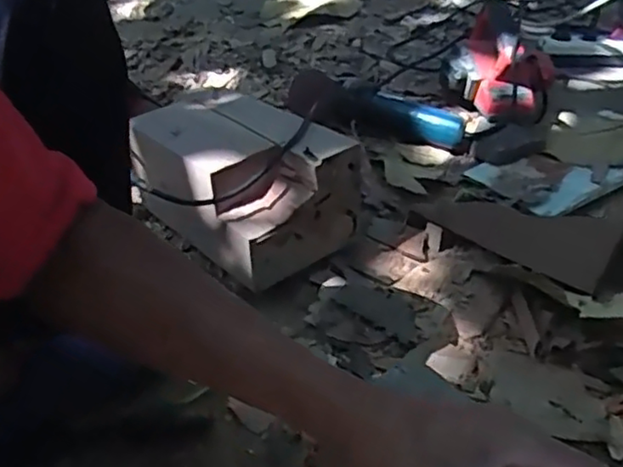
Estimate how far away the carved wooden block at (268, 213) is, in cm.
82.2
